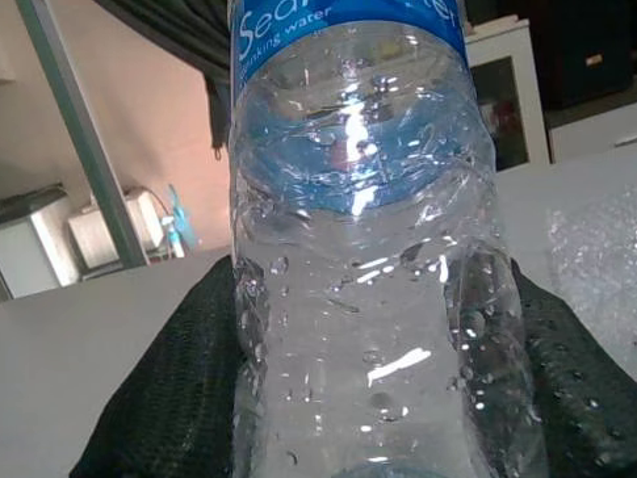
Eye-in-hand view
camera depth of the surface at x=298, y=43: 3.6 in
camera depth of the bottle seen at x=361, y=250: 3.2 in
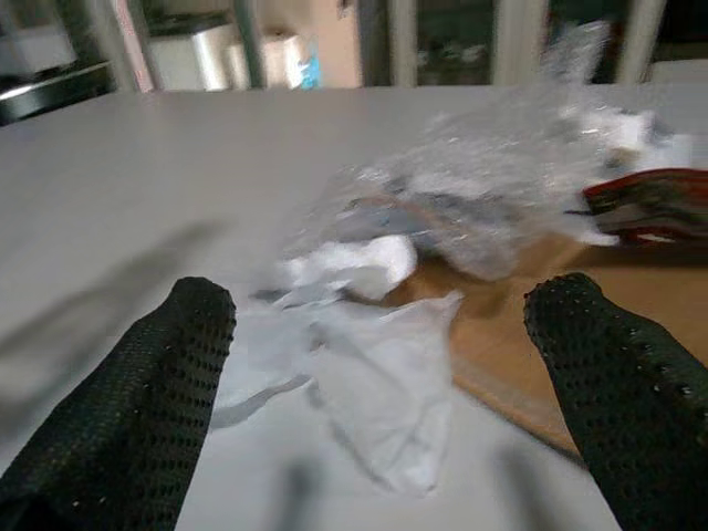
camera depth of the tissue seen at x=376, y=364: 7.5 in
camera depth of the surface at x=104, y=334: 9.6 in
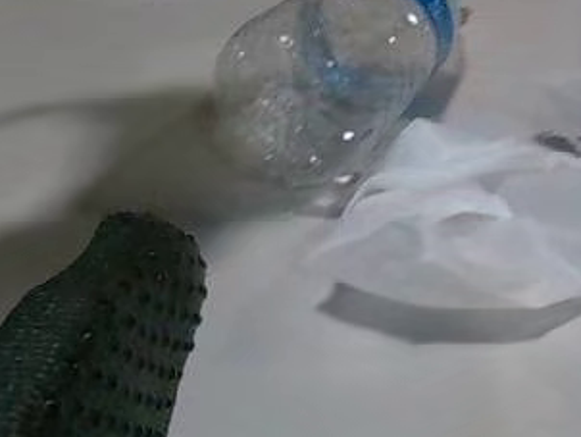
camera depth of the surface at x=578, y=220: 7.6 in
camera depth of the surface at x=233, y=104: 9.7 in
